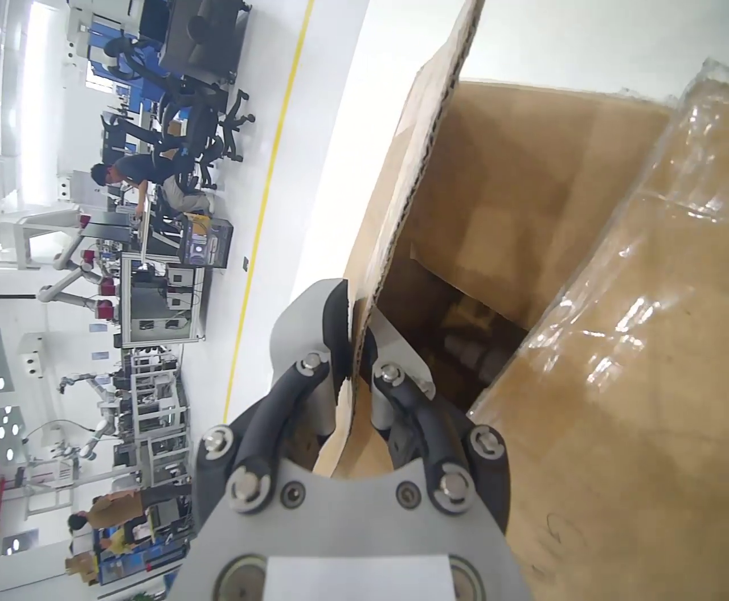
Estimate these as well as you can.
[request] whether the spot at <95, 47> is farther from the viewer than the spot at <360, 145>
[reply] Yep.
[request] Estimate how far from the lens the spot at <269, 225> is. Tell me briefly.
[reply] Maybe 6.8 feet.
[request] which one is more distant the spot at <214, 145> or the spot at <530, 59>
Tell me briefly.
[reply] Farther: the spot at <214, 145>
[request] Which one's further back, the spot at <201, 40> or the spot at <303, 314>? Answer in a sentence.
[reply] It's the spot at <201, 40>.
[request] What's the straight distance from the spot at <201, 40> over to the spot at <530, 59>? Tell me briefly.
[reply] Approximately 11.0 feet.
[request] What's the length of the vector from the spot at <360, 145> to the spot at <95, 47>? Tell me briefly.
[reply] About 11.8 feet.
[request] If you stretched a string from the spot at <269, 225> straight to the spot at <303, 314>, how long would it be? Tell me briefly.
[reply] Approximately 7.0 feet.
